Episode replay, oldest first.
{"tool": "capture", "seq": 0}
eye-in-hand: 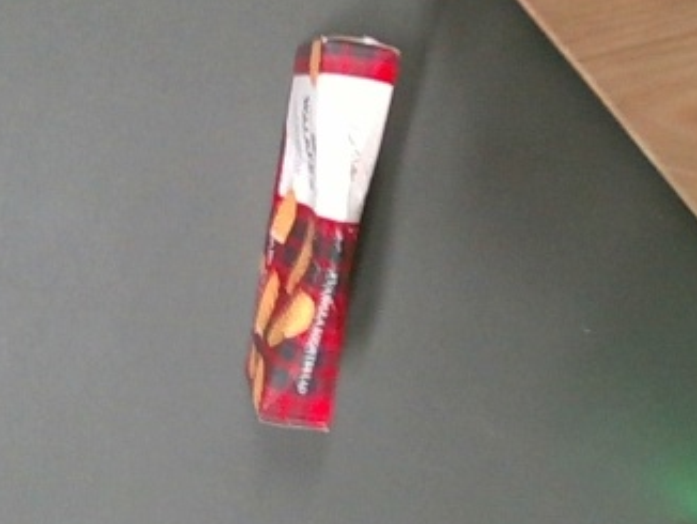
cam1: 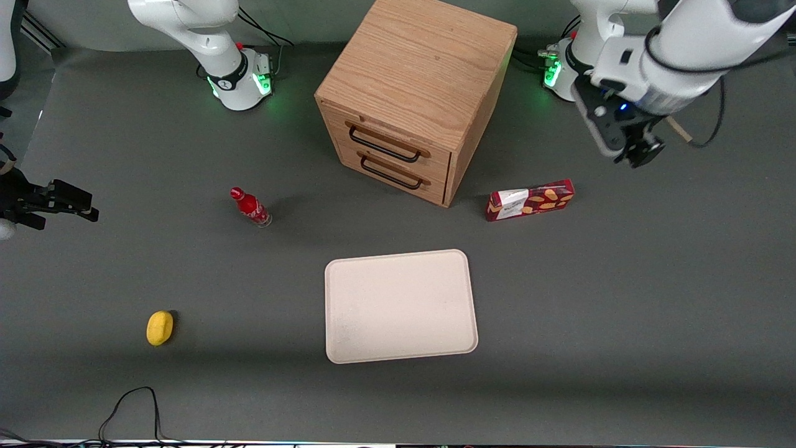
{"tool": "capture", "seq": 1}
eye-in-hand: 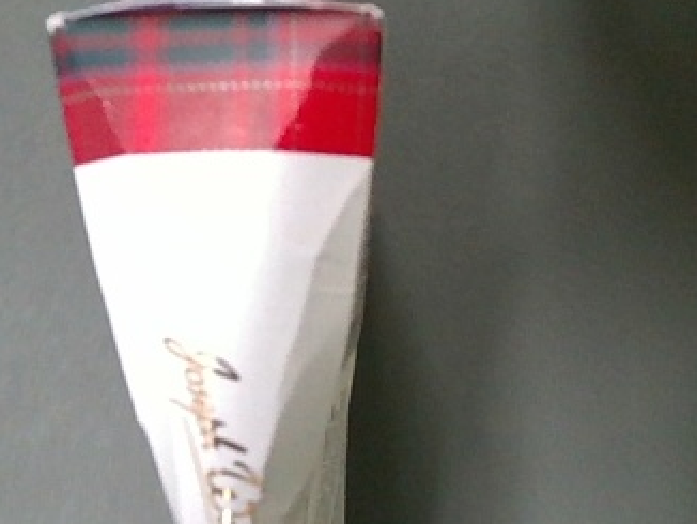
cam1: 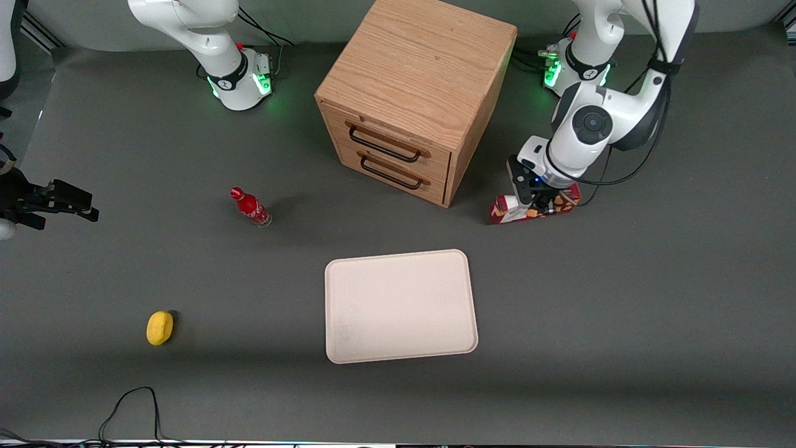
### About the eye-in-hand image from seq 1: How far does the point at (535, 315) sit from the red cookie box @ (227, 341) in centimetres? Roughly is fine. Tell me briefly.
Roughly 16 centimeters in a straight line.

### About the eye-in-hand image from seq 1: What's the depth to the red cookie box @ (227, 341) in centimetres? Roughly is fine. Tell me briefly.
About 11 centimeters.

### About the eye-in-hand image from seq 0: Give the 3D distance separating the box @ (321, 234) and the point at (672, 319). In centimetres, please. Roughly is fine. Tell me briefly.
Around 31 centimeters, point to point.

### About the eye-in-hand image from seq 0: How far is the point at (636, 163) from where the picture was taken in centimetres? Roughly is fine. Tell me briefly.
Somewhere near 58 centimeters.

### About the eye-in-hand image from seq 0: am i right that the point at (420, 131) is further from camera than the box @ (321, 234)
Yes

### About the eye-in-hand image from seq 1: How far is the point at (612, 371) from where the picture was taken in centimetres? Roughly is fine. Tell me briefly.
I'd estimate 25 centimeters.

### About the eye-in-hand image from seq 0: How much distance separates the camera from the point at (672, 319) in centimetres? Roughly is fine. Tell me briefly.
The point at (672, 319) sits about 61 centimeters away.

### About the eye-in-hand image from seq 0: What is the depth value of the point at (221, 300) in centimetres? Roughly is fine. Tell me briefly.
It's about 55 centimeters away.

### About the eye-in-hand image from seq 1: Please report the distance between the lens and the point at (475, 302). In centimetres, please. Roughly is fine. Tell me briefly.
I'd estimate 25 centimeters.

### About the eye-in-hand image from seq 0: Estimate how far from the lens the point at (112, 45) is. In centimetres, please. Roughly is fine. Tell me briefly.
Estimated at 51 centimeters.

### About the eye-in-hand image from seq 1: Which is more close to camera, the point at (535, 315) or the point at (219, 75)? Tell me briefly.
The point at (219, 75).

